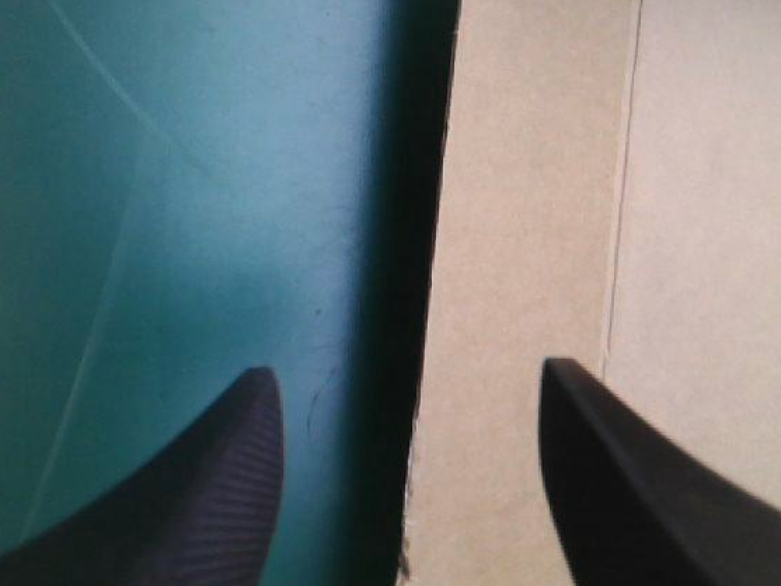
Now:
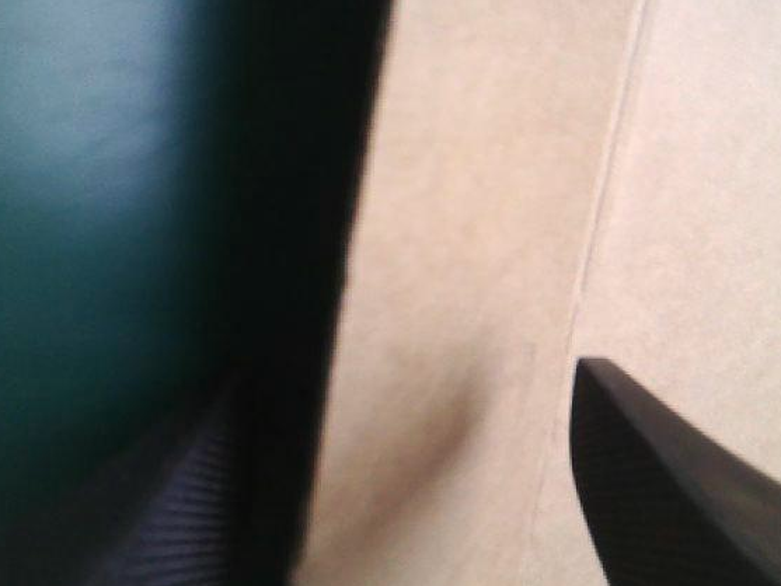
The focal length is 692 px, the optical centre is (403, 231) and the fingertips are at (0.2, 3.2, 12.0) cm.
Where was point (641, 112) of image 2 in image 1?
[635, 238]
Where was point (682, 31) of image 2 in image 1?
[658, 185]
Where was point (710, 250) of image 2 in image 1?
[719, 336]
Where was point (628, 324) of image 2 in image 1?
[653, 381]
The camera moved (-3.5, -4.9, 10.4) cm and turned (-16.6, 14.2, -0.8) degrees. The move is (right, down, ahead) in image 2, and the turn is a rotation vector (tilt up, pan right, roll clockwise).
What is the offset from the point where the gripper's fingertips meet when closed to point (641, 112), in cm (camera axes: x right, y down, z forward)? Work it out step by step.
Match in image 1: (635, 238)
Lens distortion: small
With the camera's turn undone = (635, 238) rotated by (16.6, -14.2, 0.8) degrees = (461, 38)
Disparity in x = 461 - 641 = -180 px
Pixels from centre = 461 - 403 = 58 px
Depth = (focal length * move right - pixels from centre * move ahead) / disparity = (692 * (-3.5) - 58 * 10.4) / (-180) = (-2422 - 603.2) / (-180) = -3025.2 / (-180) = 16.8 cm
Right of the camera = (x - centre x) * depth / focal length = (641 - 403) * 16.8 / 692 = 5.8 cm
Down from the camera = (y - centre y) * depth / focal length = (112 - 231) * 16.8 / 692 = -2.9 cm
Offset = (right, down, depth) - fingertips = (5.8, -2.9, 16.8) - (0.2, 3.2, 12.0) = (5.6, -6.1, 4.8) cm
Between the fingers? no
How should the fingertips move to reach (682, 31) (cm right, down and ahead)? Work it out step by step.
Match in image 1: (658, 185)
Lens distortion: small
With the camera's turn undone = (658, 185) rotated by (16.6, -14.2, 0.8) degrees = (487, -16)
Disparity in x = 487 - 682 = -195 px
Pixels from centre = 487 - 403 = 84 px
Depth = (focal length * move right - pixels from centre * move ahead) / disparity = (692 * (-3.5) - 84 * 10.4) / (-195) = (-2422 - 873.6) / (-195) = -3295.6 / (-195) = 16.9 cm
Right of the camera = (x - centre x) * depth / focal length = (682 - 403) * 16.9 / 692 = 6.8 cm
Down from the camera = (y - centre y) * depth / focal length = (31 - 231) * 16.9 / 692 = -4.9 cm
Offset = (right, down, depth) - fingertips = (6.8, -4.9, 16.9) - (0.2, 3.2, 12.0) = (6.6, -8.1, 4.9) cm
Between the fingers? no
